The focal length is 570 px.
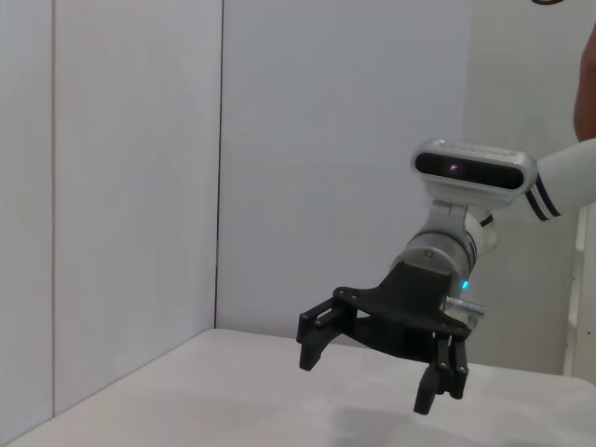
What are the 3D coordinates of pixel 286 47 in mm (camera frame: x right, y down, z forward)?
(-8, -276, 882)

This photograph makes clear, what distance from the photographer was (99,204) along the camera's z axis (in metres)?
0.636

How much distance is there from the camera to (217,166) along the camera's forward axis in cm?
92.6

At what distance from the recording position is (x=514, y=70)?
1513 mm

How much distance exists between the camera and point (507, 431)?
0.623 m

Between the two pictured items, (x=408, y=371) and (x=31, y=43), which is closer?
(x=31, y=43)

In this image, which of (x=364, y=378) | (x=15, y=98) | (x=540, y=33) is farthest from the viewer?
(x=540, y=33)

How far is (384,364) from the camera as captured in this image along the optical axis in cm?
82.0

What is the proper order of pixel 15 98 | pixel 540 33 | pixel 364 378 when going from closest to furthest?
1. pixel 15 98
2. pixel 364 378
3. pixel 540 33

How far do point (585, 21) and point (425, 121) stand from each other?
0.909m

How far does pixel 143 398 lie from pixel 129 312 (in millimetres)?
110

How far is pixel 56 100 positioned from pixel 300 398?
0.428 m

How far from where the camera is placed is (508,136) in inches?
59.99

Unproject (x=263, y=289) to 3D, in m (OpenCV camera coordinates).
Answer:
(-0.047, 0.105, 0.935)

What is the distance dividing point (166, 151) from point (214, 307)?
311 mm

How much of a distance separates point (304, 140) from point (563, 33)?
3.189ft

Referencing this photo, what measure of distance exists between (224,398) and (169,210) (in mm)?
267

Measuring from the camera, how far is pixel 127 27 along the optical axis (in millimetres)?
661

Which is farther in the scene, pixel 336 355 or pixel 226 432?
pixel 336 355

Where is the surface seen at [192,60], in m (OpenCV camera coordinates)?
(-0.143, -0.237, 0.818)

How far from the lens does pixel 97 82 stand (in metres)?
0.615

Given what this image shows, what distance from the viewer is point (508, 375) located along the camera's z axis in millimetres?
798

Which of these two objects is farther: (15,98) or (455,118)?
(455,118)
